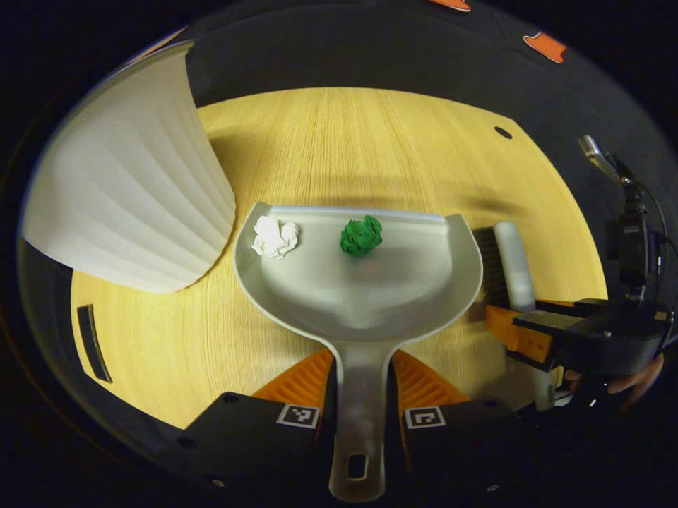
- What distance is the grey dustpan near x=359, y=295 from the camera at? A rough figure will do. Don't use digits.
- One hundred seventy-three millimetres
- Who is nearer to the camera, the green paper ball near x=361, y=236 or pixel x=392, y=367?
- Pixel x=392, y=367
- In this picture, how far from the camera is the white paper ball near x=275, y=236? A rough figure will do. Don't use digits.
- One hundred seventy-four millimetres
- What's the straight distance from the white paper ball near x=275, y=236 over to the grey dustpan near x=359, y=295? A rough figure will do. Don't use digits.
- Eighty-five millimetres
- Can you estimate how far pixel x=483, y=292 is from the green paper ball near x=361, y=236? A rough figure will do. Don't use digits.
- One hundred forty-four millimetres
